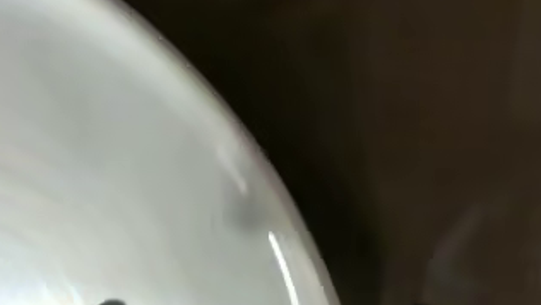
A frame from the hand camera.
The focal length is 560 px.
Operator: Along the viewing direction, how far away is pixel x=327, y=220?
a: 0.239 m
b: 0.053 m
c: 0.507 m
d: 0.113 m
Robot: d
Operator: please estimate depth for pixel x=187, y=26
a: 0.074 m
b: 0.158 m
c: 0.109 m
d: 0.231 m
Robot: c
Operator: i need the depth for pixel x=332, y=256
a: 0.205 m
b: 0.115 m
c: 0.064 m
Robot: b
